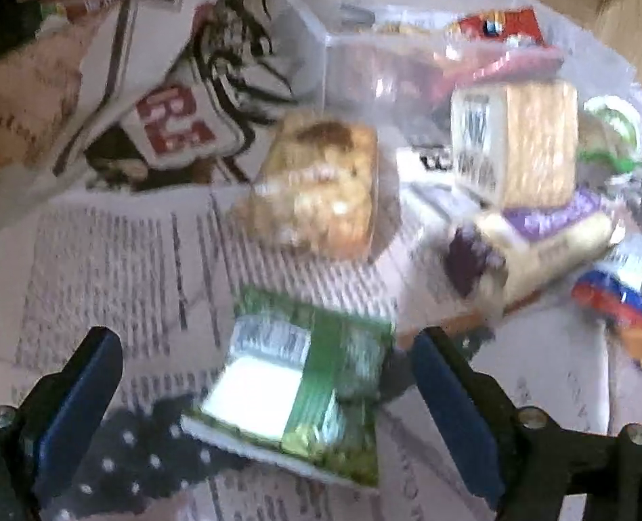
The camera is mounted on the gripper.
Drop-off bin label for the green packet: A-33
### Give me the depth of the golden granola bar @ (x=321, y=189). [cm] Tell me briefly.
I'd estimate 15.6 centimeters.

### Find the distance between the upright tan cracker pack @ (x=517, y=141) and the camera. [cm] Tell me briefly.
Around 15.3 centimeters.

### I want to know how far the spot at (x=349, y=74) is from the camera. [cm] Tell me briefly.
Maybe 18.5 centimeters.

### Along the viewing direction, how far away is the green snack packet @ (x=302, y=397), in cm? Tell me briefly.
About 10.2 centimeters from the camera.

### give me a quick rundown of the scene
Several wrapped snacks are spread over printed newspaper-style sheets, with a green packet between two dark gripper jaws. A clear plastic container with a red packet in it is at the top, and more packaged items are bunched along the right side.

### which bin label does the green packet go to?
A-33

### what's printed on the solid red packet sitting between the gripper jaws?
The packet between the jaws is green, not red.

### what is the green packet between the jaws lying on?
It's lying on printed paper that looks like newspaper.

